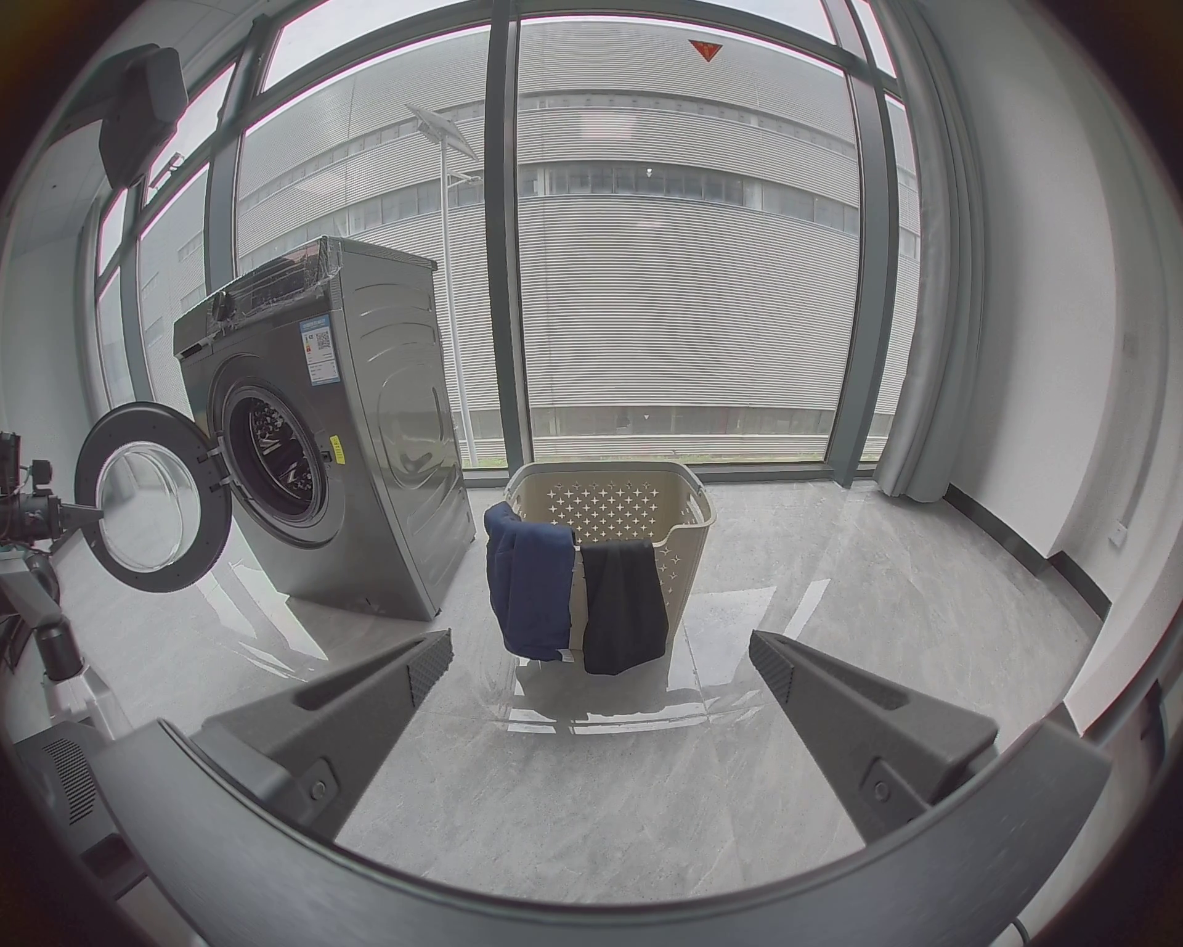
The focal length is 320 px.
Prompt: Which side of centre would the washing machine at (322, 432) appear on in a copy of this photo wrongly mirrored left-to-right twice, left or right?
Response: left

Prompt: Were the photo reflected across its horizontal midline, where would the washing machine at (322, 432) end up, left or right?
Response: left

